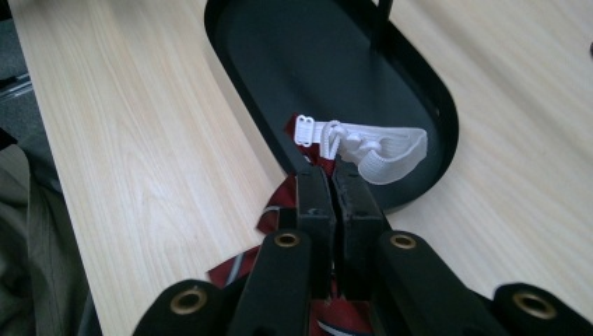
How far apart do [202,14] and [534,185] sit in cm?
37.0

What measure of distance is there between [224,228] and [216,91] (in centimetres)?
13.8

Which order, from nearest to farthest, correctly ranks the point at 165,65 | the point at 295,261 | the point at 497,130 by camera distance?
the point at 295,261 → the point at 497,130 → the point at 165,65

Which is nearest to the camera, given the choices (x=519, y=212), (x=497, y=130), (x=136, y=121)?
(x=519, y=212)

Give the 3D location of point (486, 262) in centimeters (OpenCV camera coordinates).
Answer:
(14.7, 7.3, 23.3)

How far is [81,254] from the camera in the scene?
0.260 meters

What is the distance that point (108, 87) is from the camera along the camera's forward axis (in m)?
0.318

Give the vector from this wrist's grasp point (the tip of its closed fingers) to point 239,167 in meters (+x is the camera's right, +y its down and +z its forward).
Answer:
(-0.060, -0.007, 0.164)

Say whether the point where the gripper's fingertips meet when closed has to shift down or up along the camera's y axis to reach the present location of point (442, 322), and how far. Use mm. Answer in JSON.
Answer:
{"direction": "down", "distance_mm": 17}

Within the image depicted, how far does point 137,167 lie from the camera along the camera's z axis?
28.4 cm

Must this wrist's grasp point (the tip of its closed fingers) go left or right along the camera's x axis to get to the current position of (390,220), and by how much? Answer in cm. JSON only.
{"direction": "right", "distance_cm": 6.9}

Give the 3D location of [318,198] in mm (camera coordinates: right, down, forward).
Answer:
(6, 8, 81)

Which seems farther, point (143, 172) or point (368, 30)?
point (368, 30)

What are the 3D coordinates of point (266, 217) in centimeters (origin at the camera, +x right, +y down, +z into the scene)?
(-2.4, 4.1, 24.9)

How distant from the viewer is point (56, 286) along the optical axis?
316 millimetres

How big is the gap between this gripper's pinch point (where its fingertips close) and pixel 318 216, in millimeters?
40

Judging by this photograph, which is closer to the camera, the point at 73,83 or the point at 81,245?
the point at 81,245

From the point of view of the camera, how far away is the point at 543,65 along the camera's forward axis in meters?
0.287

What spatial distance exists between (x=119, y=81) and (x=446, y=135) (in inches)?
12.89

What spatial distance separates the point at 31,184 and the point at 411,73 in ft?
1.390

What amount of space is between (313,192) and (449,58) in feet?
0.931

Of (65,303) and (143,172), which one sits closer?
(143,172)

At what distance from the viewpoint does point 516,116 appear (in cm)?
27.2

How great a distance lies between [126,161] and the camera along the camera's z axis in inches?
11.29

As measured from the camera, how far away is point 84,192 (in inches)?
10.99

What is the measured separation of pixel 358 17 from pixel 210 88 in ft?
0.557

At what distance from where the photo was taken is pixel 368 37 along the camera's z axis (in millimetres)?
308
